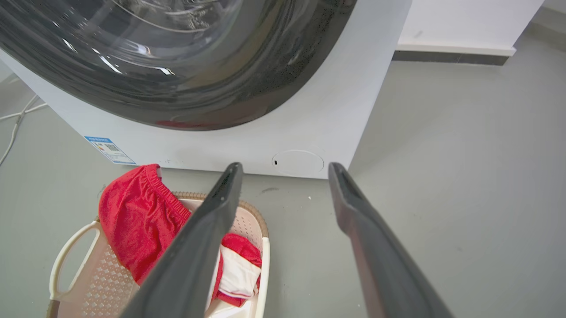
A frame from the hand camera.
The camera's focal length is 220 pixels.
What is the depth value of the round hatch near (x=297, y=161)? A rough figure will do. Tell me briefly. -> Depth: 509 millimeters.
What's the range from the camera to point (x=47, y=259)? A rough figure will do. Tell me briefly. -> Looks like 477 millimeters.
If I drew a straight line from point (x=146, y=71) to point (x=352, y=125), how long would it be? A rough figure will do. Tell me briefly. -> Just about 344 millimeters.
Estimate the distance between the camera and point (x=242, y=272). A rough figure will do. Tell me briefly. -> Approximately 390 millimeters.
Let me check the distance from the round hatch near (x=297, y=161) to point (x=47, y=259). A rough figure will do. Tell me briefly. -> The distance is about 623 millimeters.
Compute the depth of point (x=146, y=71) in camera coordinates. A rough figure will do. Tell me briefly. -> It's about 317 millimeters away.
